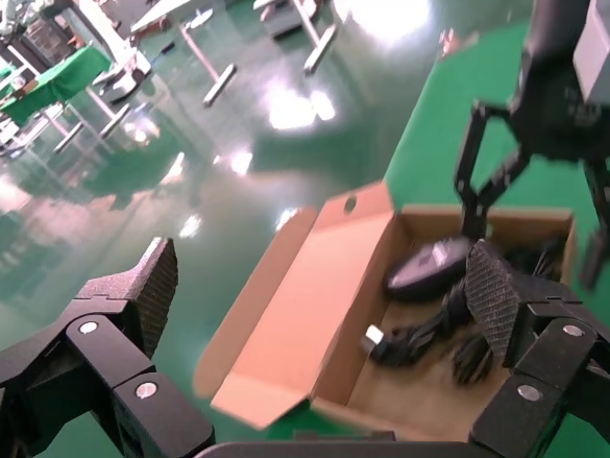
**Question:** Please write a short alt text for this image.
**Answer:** Black robotic grippers around a cardboard box containing cables and a dark rounded object.

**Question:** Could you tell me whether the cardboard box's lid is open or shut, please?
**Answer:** The cardboard box's lid is open.

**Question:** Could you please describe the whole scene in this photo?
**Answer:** A cardboard box holding a dark rounded object and some black cables sits on a green surface, with black gripper fingers in the foreground and another black robotic gripper reaching over the box. Behind it is a shiny green floor reflecting bright lights, with table legs and other equipment in the background.

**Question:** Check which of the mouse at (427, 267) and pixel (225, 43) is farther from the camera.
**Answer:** Pixel (225, 43).

